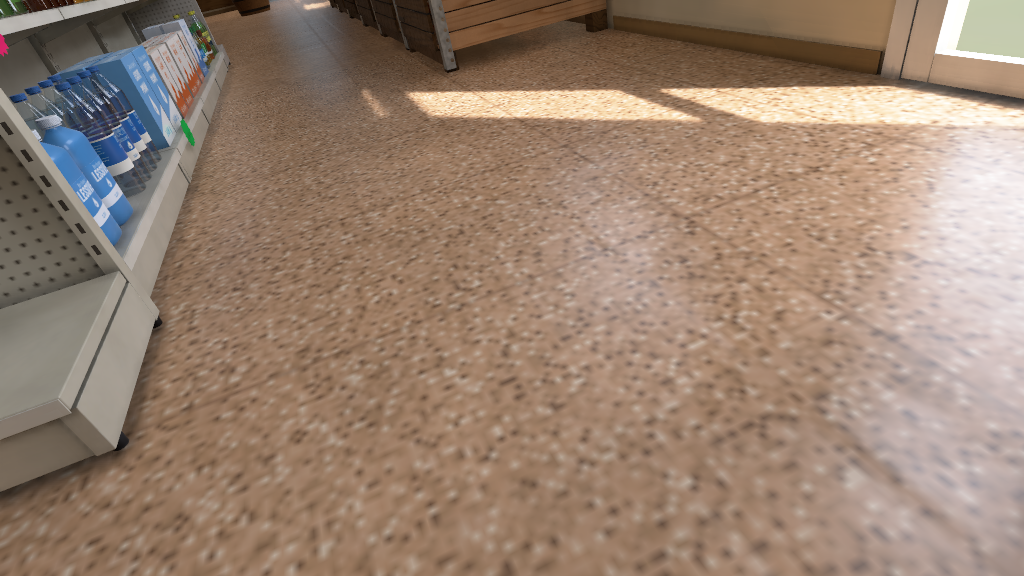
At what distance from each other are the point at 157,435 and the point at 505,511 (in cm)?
63.7

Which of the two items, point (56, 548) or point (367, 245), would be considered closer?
point (56, 548)

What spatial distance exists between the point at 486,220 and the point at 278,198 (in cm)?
79.9

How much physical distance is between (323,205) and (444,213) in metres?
0.44

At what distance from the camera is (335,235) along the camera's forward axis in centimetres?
141.1

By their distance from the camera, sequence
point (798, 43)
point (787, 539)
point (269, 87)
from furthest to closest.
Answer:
1. point (269, 87)
2. point (798, 43)
3. point (787, 539)

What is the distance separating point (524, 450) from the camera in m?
0.74

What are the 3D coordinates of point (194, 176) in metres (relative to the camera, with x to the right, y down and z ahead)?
(-1.239, -0.435, 2.071)

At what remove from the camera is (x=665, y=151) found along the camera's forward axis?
146.9 centimetres

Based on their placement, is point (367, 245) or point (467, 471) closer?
point (467, 471)

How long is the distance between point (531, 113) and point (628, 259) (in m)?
1.07

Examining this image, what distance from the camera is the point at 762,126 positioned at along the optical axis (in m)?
1.49

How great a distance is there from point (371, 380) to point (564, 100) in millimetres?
1467

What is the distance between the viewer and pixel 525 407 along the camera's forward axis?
804 millimetres

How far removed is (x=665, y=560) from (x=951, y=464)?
35.5cm

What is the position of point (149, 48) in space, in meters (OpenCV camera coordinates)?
(-1.602, -1.058, 2.344)

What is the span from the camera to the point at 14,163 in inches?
38.23

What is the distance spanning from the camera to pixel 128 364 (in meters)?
0.99

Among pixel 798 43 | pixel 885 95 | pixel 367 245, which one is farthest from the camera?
pixel 798 43

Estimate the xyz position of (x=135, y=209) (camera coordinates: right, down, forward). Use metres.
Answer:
(-1.002, -0.209, 1.412)

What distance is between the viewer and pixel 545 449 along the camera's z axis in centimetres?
73.5

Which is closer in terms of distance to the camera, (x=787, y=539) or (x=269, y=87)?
(x=787, y=539)

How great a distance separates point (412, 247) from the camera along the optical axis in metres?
1.28
